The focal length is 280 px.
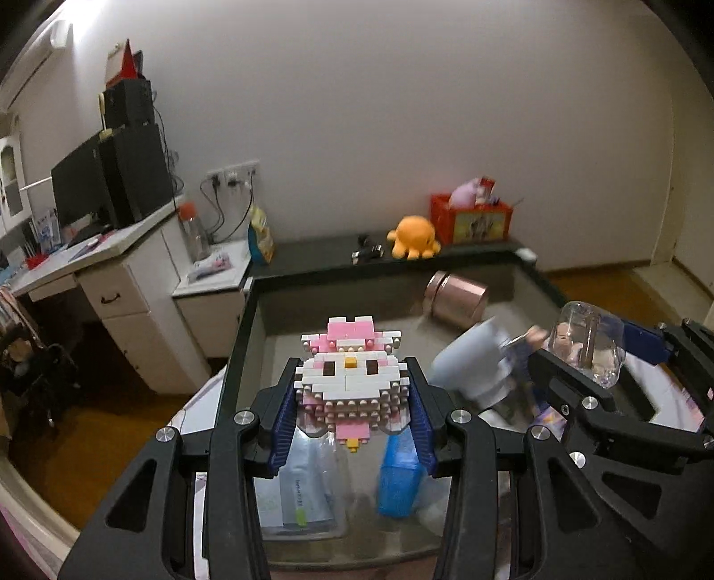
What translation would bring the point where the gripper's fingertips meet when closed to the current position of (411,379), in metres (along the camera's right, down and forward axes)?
(0.022, -0.004, -0.036)

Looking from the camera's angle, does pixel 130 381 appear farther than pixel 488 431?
Yes

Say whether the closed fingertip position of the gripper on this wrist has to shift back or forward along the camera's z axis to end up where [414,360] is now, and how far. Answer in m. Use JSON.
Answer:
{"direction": "back", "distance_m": 0.025}

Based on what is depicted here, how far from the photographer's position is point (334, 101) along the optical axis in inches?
35.35

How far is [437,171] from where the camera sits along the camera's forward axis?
109.5 cm

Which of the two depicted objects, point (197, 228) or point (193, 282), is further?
point (197, 228)

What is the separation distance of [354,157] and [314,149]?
0.166 m

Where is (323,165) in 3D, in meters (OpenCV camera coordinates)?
(-0.109, -0.530, 1.047)

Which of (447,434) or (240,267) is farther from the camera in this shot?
(240,267)

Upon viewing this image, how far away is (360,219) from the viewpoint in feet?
3.921

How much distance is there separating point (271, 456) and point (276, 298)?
0.658 ft

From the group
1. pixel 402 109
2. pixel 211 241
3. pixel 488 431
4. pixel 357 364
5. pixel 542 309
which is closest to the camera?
pixel 488 431

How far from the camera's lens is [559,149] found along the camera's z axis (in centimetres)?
102.1

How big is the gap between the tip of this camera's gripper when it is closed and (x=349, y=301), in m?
0.137

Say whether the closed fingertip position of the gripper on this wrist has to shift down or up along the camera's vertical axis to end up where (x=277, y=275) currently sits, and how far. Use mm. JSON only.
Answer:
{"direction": "up", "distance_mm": 51}

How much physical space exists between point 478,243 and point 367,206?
0.506 m

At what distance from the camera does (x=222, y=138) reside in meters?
0.921

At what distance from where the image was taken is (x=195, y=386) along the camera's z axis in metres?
0.973

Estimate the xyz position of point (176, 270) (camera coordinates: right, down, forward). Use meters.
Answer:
(-0.690, -0.092, 0.938)

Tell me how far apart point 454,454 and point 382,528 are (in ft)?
0.346

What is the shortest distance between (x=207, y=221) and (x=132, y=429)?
40.62 inches

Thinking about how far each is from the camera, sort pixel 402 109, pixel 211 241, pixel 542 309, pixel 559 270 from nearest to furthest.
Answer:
1. pixel 542 309
2. pixel 402 109
3. pixel 211 241
4. pixel 559 270

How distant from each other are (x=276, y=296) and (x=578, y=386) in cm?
24.1

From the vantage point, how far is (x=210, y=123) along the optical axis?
34.39 inches

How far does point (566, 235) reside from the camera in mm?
1327

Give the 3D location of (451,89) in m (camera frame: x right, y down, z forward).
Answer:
(0.435, -0.874, 0.880)

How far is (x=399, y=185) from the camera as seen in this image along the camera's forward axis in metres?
1.122
